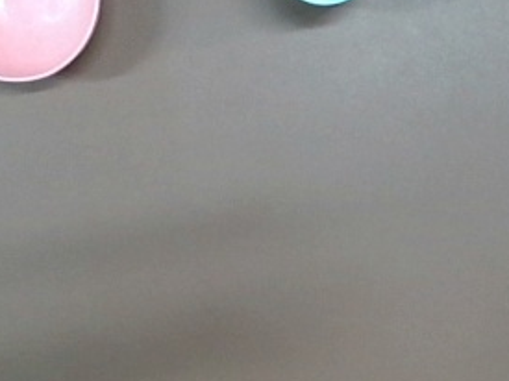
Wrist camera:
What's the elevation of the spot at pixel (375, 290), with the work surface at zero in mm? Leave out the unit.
0

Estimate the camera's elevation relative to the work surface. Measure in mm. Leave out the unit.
605

